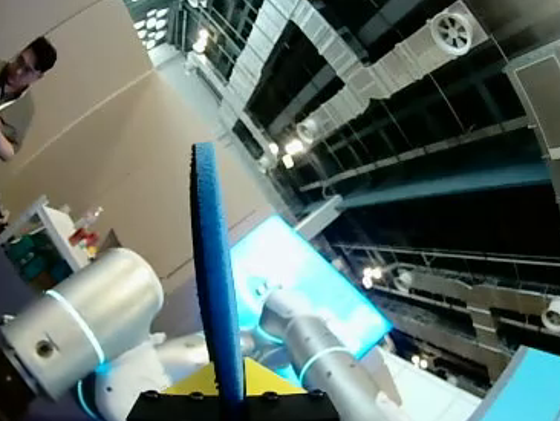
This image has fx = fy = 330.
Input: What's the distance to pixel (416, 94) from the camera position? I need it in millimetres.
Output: About 4397 mm.
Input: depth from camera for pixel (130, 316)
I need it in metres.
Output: About 0.296 m.
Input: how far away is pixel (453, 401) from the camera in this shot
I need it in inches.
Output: About 80.6 in.
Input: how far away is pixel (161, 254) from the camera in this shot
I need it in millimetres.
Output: About 2142 mm.
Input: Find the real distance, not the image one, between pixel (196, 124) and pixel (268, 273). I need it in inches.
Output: About 51.3 in.
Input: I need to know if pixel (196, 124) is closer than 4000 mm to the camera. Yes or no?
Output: Yes.
